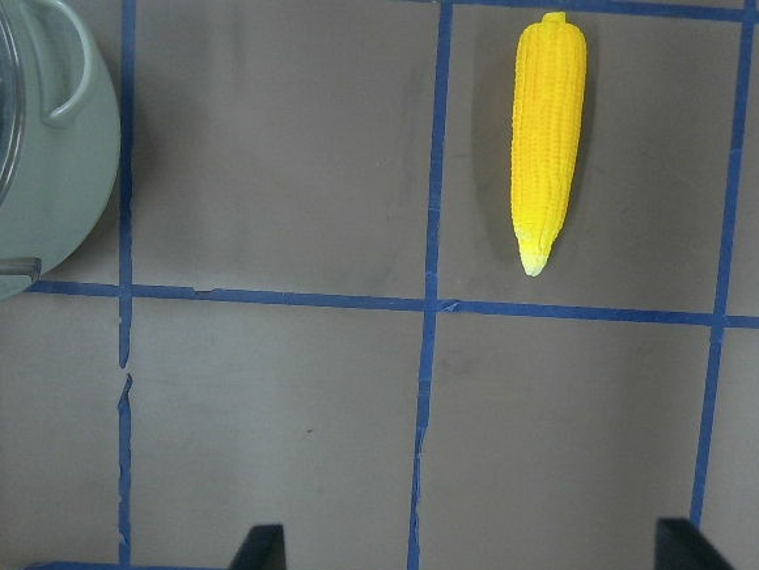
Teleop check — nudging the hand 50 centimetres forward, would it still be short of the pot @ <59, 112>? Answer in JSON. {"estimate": false}
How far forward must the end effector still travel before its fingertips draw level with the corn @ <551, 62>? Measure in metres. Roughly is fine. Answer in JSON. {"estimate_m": 0.29}
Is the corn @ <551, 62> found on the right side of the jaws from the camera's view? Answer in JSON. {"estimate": true}
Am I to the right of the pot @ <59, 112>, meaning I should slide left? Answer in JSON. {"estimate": true}
